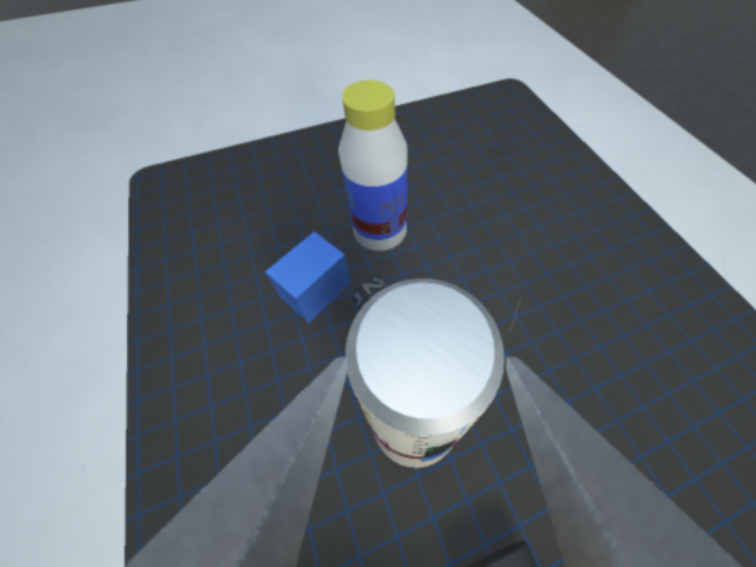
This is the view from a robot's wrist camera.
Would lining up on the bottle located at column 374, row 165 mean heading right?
nope
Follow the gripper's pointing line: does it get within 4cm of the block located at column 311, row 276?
nope
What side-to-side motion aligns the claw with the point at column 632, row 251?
right 17.1cm
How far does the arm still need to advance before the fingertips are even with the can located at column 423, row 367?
1.3cm
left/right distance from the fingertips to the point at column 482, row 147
right 5.9cm
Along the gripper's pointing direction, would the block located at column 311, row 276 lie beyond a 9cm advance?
yep
